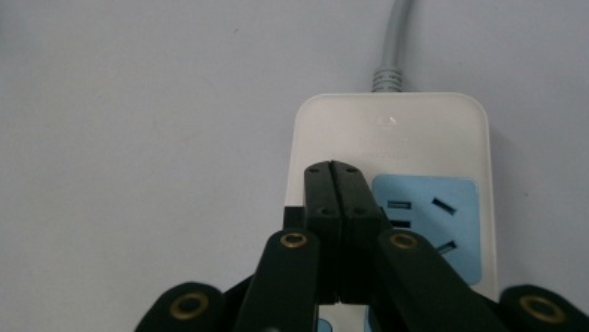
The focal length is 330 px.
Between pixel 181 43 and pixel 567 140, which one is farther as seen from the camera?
pixel 181 43

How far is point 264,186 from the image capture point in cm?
15.4

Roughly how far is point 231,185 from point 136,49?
0.114 m

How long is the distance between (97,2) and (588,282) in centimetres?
30.6

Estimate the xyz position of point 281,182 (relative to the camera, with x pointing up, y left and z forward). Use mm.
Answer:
(-8, 6, 153)

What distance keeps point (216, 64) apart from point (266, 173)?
0.072m

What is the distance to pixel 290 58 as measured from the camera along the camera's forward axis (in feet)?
0.562

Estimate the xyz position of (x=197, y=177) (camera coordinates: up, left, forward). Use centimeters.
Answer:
(-0.6, 4.9, 16.4)

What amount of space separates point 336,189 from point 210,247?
0.295 feet

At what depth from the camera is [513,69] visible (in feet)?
0.467

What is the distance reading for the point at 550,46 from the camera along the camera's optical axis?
0.141m

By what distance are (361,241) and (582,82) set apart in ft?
0.434

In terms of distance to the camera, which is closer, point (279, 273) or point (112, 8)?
point (279, 273)

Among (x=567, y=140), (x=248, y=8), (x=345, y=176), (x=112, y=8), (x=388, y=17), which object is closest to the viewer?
(x=345, y=176)

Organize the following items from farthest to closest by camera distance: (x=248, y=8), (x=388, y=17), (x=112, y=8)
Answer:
1. (x=112, y=8)
2. (x=248, y=8)
3. (x=388, y=17)

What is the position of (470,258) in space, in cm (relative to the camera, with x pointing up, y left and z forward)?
(-2.9, -5.5, 10.0)

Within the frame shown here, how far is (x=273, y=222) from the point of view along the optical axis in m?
0.148

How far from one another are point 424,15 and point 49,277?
0.767 ft

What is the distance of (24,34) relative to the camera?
0.757 ft

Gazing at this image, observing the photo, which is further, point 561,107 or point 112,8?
point 112,8

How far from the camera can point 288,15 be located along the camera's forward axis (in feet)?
0.588

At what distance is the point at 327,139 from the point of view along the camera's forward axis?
0.123 m

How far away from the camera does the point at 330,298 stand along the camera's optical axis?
0.075 metres
